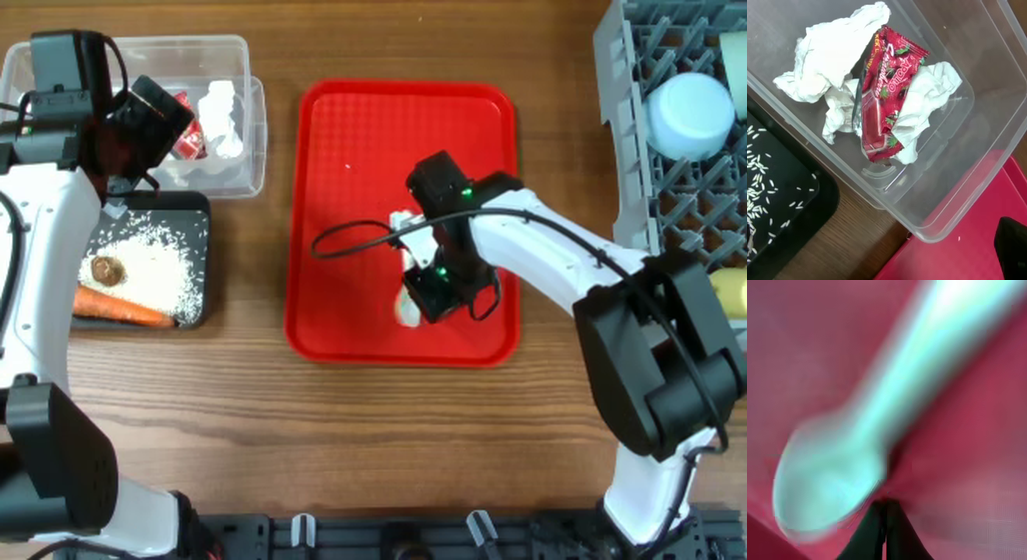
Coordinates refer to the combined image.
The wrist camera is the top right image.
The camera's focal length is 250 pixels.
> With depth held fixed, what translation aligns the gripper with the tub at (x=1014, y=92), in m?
right by 0.140 m; up by 0.005 m
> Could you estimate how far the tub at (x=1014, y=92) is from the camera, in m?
about 0.250 m
